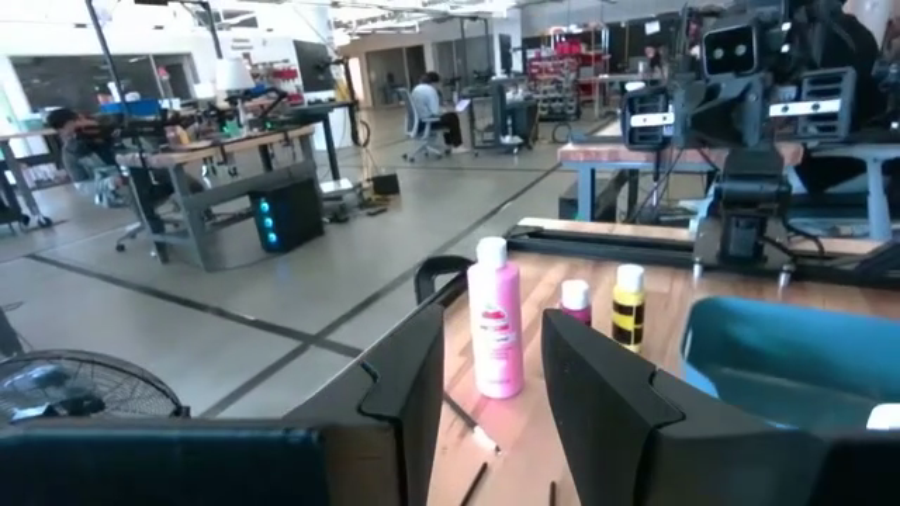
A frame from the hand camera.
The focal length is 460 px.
- How far is the pink bottle at <495, 300> in front of your fingers, counting only the direction they point?
- 11.4 inches
- Sideways distance, fingertips to the pink bottle at <495, 300>?
- 1.1 inches to the right
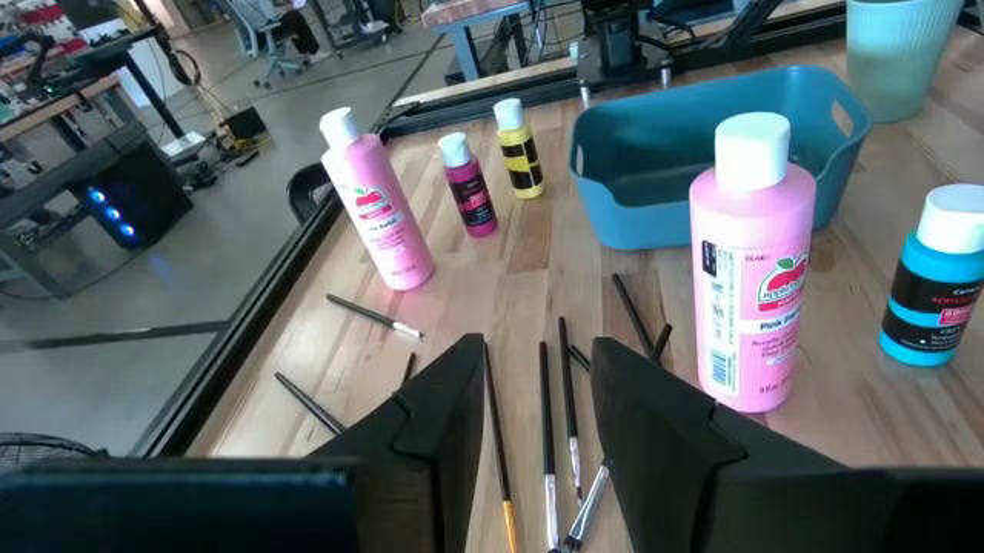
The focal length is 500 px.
- How far is the pink bottle at <754, 194> in front of your fingers, counting only the direction they point?
- 4.3 inches
- Sideways distance, fingertips to the pink bottle at <754, 194>?
- 3.8 inches to the right
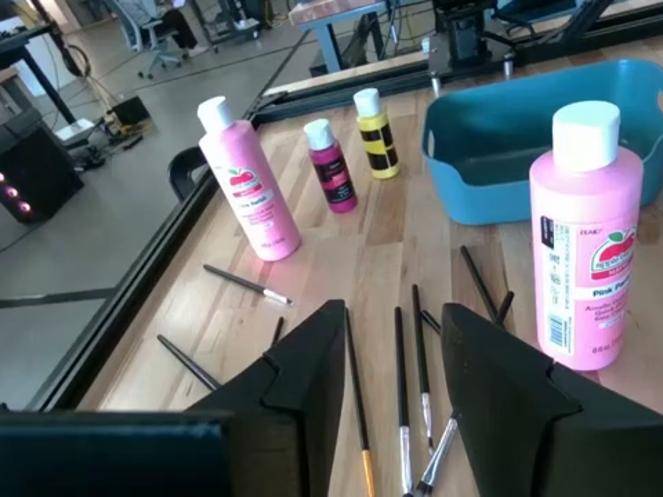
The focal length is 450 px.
- How far is the small magenta bottle at <326, 153> in front of your fingers, counting only the direction they point?
- 14.3 inches
- Sideways distance, fingertips to the small magenta bottle at <326, 153>?
- 1.6 inches to the left
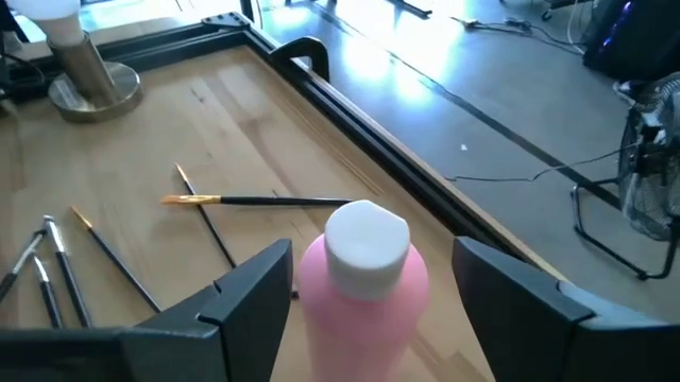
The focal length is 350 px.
- Sideways distance, fingertips to the white cap at <367, 242>?
- 0.2 inches to the left
